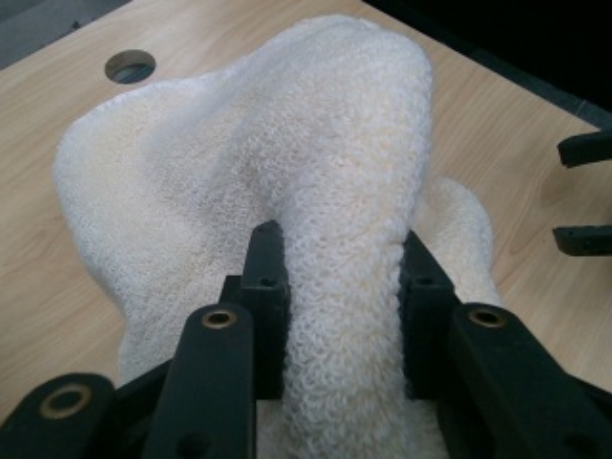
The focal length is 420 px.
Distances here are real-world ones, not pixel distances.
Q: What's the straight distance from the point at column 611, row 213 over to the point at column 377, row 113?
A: It comes to 357 mm.
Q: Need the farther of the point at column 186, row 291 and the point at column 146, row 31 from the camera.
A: The point at column 146, row 31 is further.
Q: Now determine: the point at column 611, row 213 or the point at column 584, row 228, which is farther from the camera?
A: The more distant is the point at column 611, row 213.
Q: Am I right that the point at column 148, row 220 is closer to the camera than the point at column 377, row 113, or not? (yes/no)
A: No.
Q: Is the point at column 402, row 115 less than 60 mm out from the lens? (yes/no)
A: No.
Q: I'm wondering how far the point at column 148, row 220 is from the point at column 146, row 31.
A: Roughly 363 mm in a straight line.
